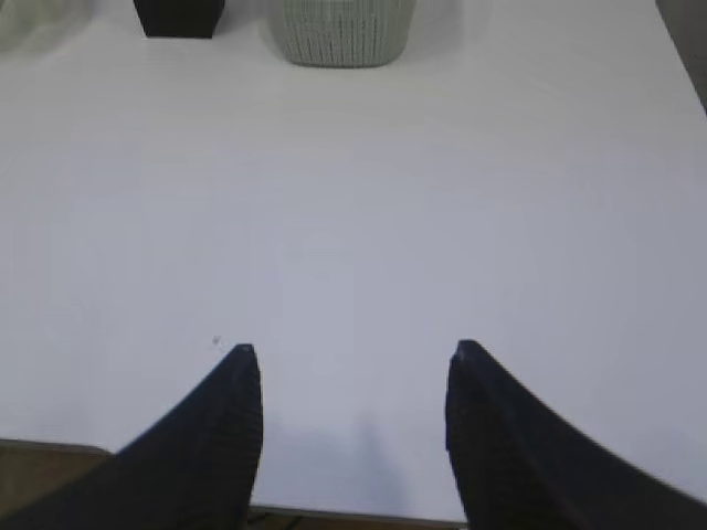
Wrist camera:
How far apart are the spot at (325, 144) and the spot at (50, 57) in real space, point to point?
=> 31.5 centimeters.
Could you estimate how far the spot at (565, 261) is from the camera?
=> 39.5 centimeters.
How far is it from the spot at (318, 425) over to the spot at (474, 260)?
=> 16.2 centimeters.
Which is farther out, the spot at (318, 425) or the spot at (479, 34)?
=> The spot at (479, 34).
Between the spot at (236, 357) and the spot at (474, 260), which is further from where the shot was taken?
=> The spot at (474, 260).
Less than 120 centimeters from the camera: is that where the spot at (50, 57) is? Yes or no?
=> Yes.
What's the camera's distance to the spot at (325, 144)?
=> 47.5 centimeters.
